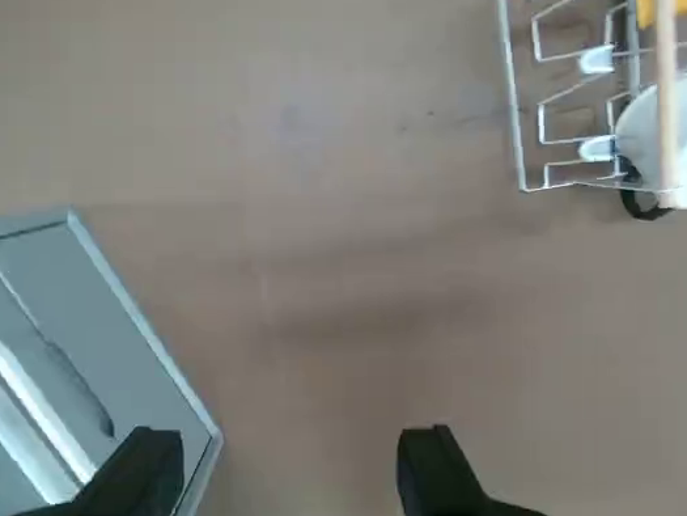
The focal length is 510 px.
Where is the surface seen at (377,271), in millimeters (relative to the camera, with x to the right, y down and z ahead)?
(40, 17, 603)

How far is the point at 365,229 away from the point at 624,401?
1.292 ft

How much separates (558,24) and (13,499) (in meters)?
0.655

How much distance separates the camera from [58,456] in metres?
0.383

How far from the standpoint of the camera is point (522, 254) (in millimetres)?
599

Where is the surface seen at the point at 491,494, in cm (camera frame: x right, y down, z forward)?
(19.7, 31.6, 66.7)

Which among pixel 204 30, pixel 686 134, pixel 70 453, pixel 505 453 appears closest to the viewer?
pixel 70 453

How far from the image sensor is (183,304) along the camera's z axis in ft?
2.003

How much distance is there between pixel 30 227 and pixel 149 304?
0.528 feet

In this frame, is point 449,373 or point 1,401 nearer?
point 1,401

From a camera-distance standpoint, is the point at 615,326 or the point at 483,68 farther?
the point at 615,326

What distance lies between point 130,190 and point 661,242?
620 millimetres

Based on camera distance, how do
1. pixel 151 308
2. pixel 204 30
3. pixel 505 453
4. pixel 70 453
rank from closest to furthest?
pixel 70 453 < pixel 204 30 < pixel 151 308 < pixel 505 453

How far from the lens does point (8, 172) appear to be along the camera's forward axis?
578mm

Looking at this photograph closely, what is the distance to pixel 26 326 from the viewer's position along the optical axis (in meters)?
0.434

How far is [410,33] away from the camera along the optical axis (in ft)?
1.807

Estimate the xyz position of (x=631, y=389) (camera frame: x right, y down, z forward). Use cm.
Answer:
(36.0, 16.5, 63.5)

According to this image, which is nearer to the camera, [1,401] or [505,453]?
[1,401]

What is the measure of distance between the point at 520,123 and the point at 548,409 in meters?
0.353

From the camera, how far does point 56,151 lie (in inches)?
22.58

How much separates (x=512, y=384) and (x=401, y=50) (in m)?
0.417

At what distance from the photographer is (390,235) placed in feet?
1.948

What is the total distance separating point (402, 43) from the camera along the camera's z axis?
1.813 feet
